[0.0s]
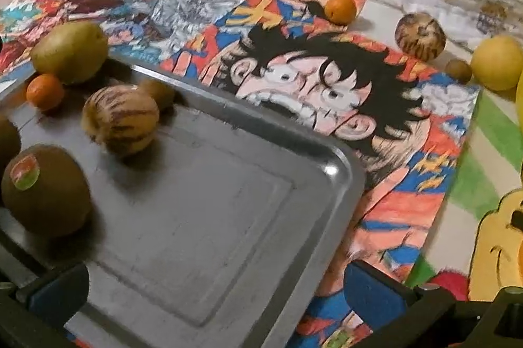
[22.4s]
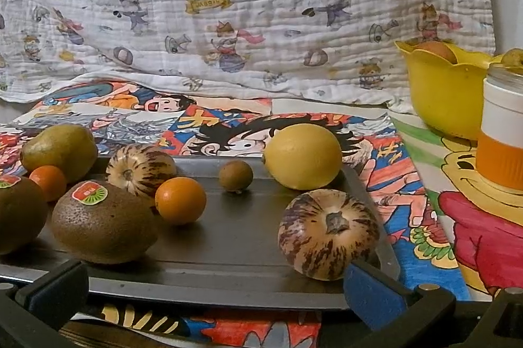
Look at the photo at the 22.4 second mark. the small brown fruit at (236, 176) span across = 2.8 cm
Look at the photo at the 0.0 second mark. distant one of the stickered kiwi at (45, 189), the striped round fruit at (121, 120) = the striped round fruit
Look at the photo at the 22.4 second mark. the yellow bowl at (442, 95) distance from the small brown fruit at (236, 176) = 26.4 cm
